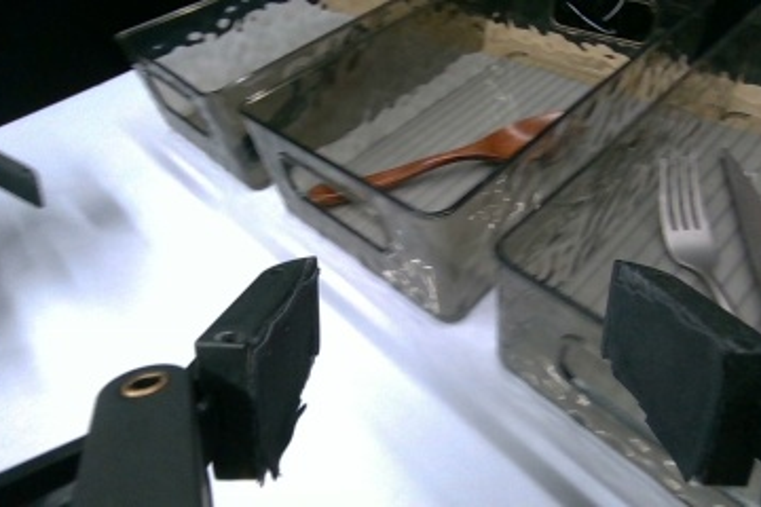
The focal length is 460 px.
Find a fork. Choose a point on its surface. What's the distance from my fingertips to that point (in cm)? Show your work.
Where the fingertips would meet: at (452, 280), depth: about 11.2 cm
Fork: at (692, 248), depth: about 23.8 cm
Ahead = object depth - fingertip depth = 23.8 - 11.2 = 12.6 cm
Right of the fingertips: about 13.5 cm
Down from the fingertips: about -0.9 cm
Straight-line distance = sqrt(ahead^2 + right^2 + down^2) = sqrt(12.6^2 + 13.5^2 + (-0.9)^2) = 18.5 cm
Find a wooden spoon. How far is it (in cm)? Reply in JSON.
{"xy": [504, 142], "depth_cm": 30.0}
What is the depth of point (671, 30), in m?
0.248
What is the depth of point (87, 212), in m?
0.339
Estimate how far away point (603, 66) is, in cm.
35.4
